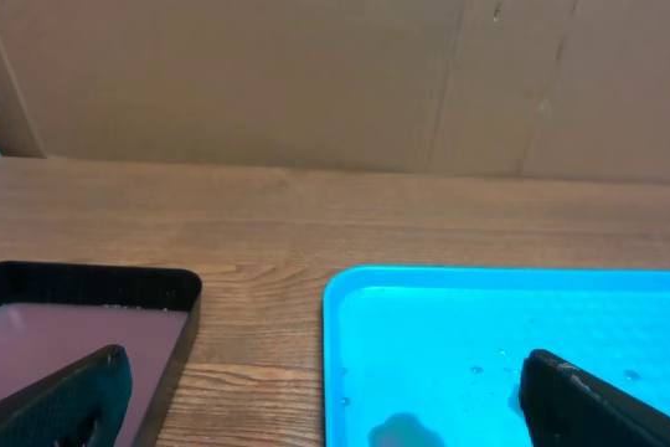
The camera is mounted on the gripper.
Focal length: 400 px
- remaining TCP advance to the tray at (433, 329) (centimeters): 19.0
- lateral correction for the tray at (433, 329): right
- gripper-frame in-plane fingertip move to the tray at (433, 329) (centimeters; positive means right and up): [8.9, -15.2]
